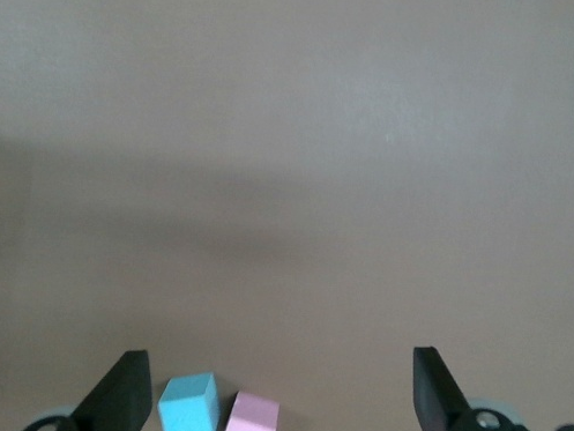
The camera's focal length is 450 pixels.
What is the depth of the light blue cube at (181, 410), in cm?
55.5
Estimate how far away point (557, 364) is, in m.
0.602
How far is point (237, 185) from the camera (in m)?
0.578
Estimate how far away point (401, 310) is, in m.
0.595
